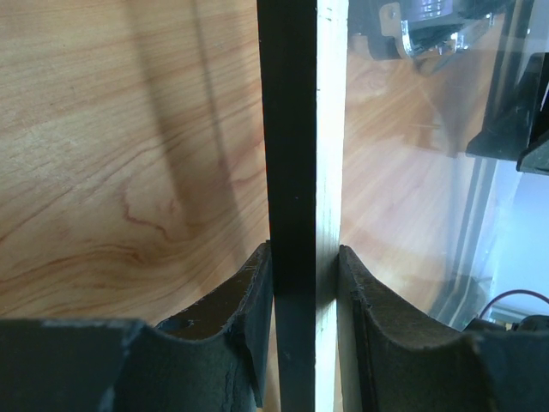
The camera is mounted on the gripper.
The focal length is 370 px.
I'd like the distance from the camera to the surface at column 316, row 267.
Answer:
12.2cm
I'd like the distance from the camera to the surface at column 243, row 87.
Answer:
14.8cm
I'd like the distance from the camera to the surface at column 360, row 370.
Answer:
7.5cm
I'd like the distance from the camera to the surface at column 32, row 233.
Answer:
10.2cm
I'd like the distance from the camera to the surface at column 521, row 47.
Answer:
31.3cm
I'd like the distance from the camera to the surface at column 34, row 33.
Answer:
9.6cm
